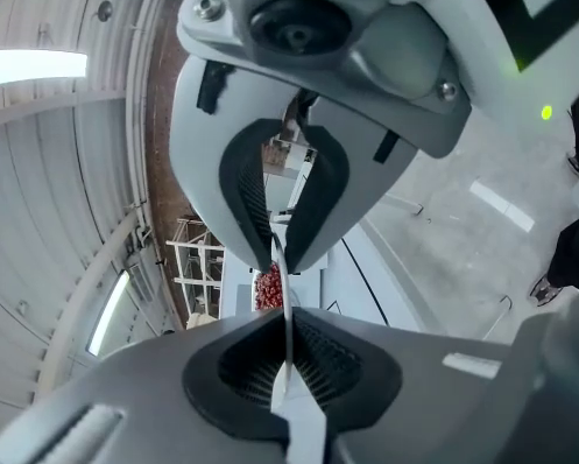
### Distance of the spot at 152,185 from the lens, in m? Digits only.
2.329

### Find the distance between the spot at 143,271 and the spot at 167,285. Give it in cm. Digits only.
108.7

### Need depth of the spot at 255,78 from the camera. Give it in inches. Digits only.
2.4

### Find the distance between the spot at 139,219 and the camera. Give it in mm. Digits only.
2382

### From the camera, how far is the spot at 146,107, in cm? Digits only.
163.5

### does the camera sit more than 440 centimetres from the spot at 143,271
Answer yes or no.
No.

